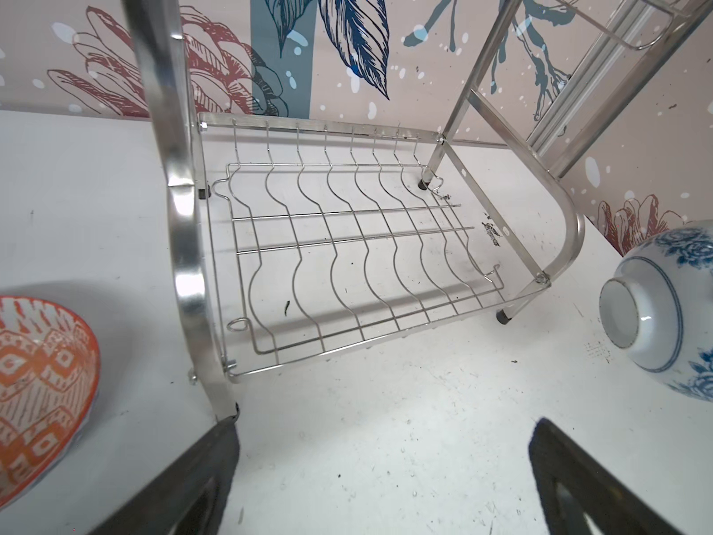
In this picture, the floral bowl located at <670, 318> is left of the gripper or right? The answer is right.
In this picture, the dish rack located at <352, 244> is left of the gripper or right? The answer is left.
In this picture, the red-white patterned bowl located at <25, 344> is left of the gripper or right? The answer is left.
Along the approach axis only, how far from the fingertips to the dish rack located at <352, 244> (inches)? Looks like 10.9 inches.
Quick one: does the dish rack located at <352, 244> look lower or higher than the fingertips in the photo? In the photo, the dish rack located at <352, 244> appears higher than the fingertips.
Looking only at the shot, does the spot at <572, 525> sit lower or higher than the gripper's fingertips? The spot at <572, 525> is lower in the shot.
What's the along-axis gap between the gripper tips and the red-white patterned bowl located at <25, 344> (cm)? 9.3 centimetres ahead.
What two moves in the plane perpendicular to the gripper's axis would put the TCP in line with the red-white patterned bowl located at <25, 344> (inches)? Go 9.0 inches to the left and 1.8 inches down.
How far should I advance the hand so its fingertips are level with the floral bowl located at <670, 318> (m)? About 0.087 metres.
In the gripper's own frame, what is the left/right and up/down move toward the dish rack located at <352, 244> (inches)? The sideways and vertical offset from the gripper's axis to the dish rack located at <352, 244> is 1.2 inches to the left and 2.4 inches down.
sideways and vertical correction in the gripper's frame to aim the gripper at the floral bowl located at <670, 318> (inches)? To center the floral bowl located at <670, 318> on the tool axis, the gripper moves 7.1 inches to the right and 1.0 inches down.
